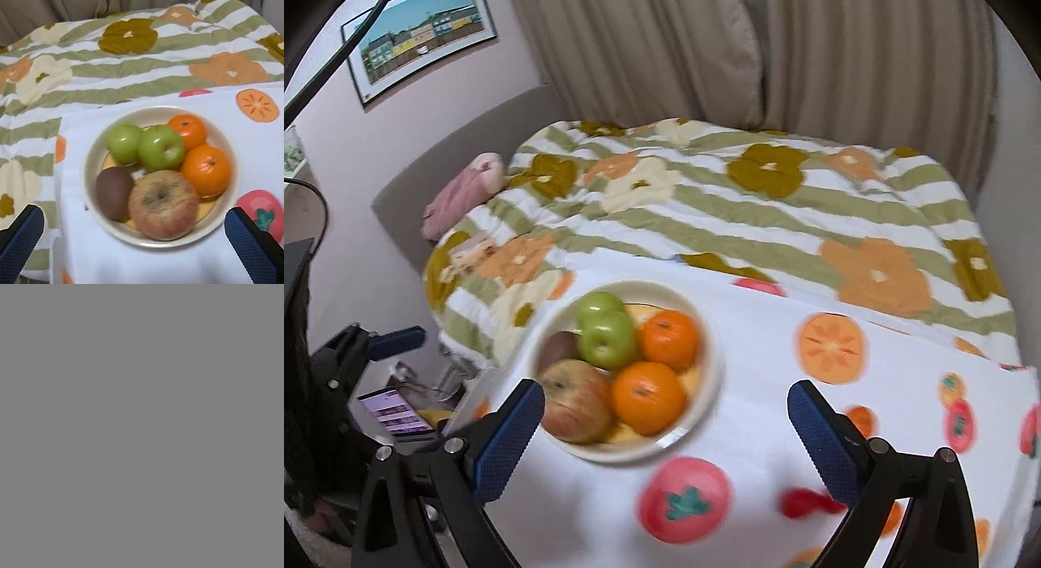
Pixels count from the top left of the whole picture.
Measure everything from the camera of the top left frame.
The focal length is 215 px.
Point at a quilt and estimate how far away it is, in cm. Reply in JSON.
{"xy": [74, 79], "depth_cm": 71.7}
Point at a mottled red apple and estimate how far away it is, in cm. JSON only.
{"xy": [163, 204], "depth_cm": 18.6}
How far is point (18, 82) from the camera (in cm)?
77.9
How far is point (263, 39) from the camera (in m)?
0.774
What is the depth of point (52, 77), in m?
0.747
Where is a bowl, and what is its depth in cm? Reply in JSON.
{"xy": [227, 147], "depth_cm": 25.8}
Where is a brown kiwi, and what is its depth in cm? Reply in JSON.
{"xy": [114, 192], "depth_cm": 23.2}
